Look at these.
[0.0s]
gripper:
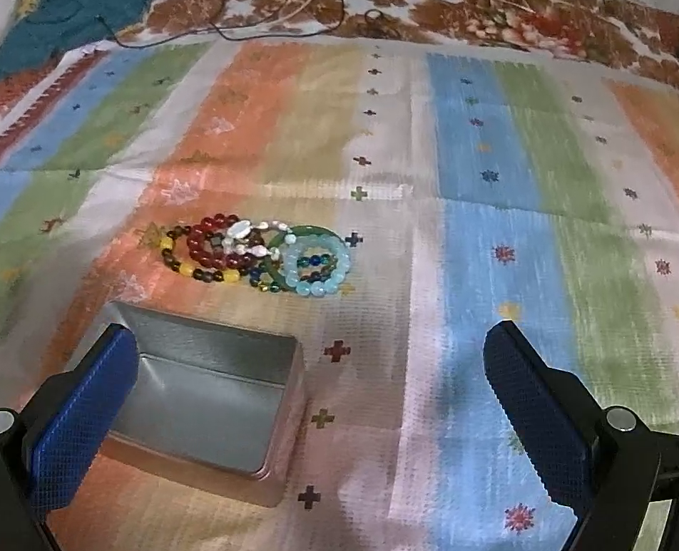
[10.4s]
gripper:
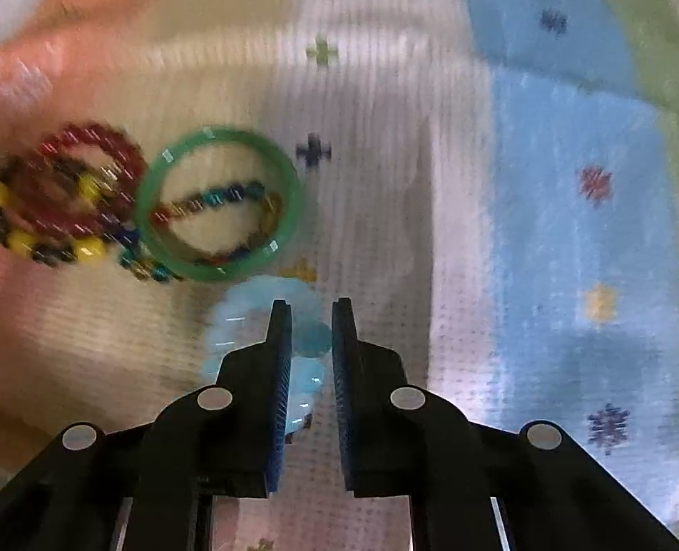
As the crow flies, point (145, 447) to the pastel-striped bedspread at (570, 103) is 231 mm.
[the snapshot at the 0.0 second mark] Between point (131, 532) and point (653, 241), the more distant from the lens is point (653, 241).
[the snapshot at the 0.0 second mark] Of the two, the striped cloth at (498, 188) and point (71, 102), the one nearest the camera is the striped cloth at (498, 188).
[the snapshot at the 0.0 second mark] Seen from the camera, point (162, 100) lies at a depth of 561 mm.
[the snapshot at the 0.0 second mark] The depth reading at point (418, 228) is 399 mm.
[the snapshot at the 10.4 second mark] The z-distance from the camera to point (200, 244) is 181 mm.
